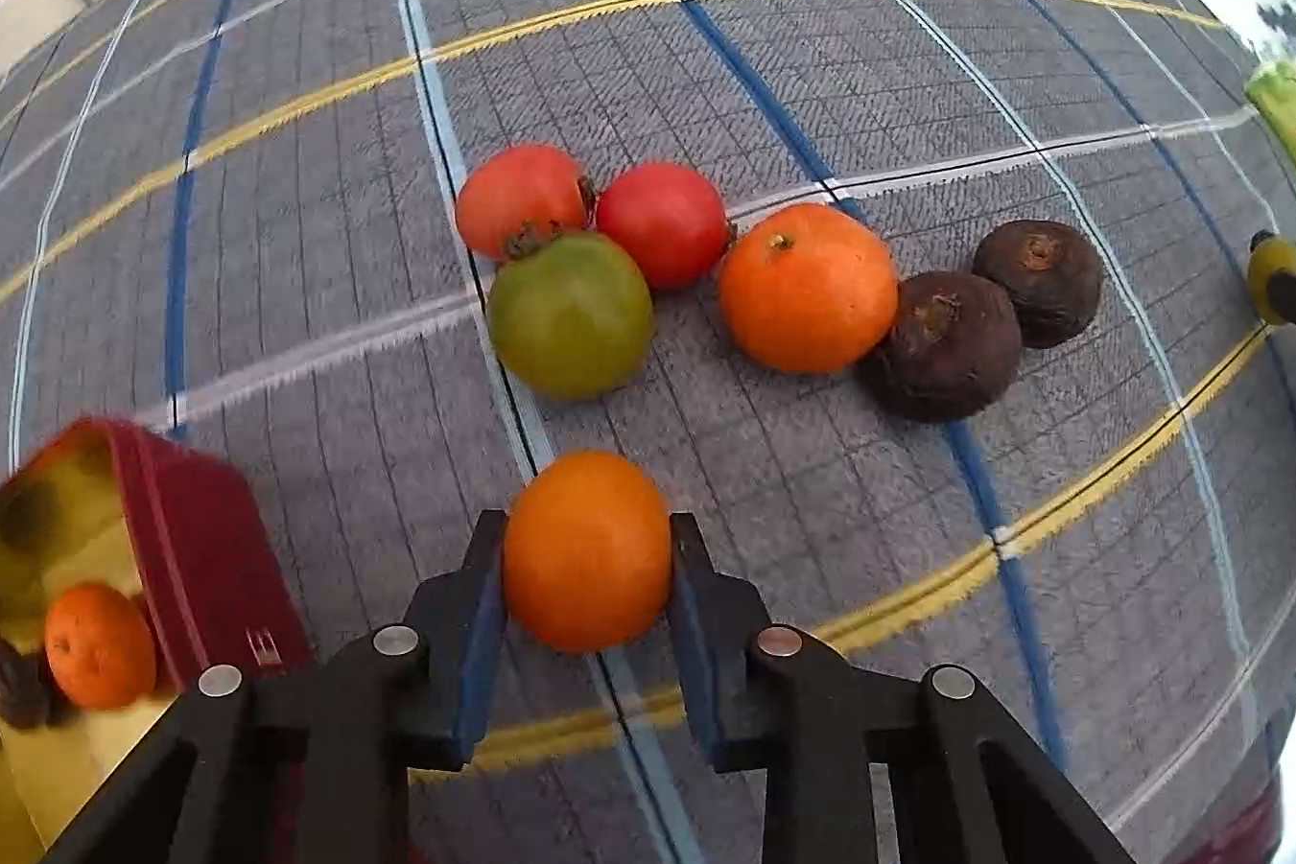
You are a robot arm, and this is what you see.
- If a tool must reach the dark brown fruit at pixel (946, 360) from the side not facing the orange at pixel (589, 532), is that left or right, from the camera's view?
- right
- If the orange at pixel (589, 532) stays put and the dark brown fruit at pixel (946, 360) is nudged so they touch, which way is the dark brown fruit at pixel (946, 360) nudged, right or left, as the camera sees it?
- left
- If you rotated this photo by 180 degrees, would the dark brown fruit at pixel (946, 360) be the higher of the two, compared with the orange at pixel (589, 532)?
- no
